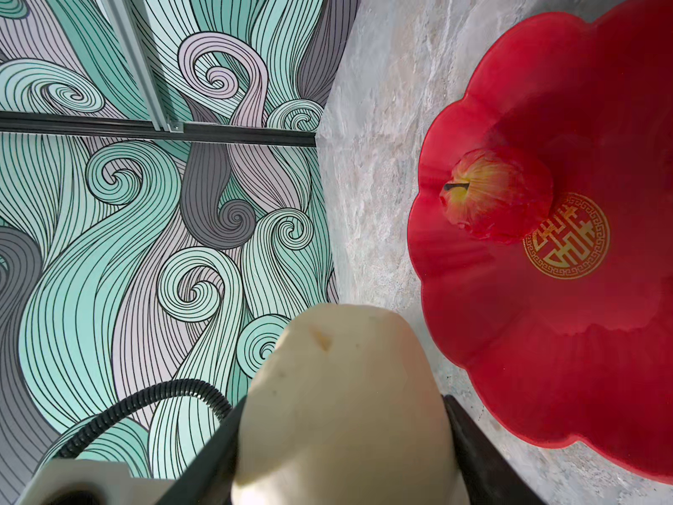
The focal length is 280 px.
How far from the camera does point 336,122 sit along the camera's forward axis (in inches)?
25.33

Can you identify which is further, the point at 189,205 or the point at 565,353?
the point at 189,205

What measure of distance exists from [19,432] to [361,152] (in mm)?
809

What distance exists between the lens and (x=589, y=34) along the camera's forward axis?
141 millimetres

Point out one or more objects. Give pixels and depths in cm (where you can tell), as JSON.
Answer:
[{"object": "gold emblem", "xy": [565, 236], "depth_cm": 20.1}, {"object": "beige pear", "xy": [337, 384]}]

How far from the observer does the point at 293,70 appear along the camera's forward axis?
0.641 metres

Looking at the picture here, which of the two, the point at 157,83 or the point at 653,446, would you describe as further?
the point at 157,83

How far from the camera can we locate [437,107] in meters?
0.325

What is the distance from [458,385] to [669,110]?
28.4 centimetres

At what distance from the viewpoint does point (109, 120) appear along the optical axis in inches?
27.48

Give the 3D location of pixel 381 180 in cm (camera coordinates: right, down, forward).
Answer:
(7.5, -11.0, 46.1)

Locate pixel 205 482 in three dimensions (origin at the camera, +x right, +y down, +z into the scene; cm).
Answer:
(-2.8, 4.6, 6.2)

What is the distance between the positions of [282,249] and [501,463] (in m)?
0.729

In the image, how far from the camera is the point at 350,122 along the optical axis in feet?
1.854

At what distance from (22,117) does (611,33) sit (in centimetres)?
98.9

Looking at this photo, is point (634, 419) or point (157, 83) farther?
point (157, 83)

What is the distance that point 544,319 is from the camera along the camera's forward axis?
221mm

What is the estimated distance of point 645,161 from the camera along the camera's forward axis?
0.514 feet
